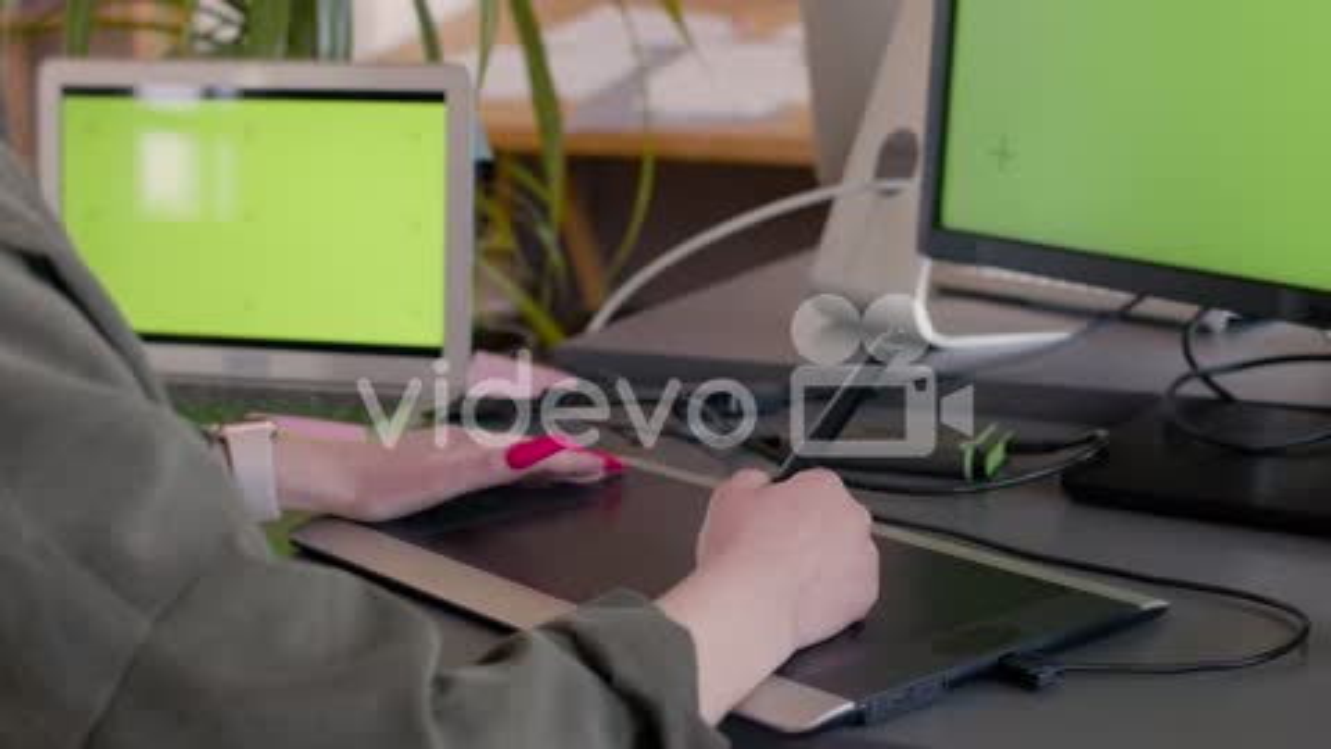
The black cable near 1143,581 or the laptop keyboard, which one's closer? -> The black cable.
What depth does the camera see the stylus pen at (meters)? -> 1.69m.
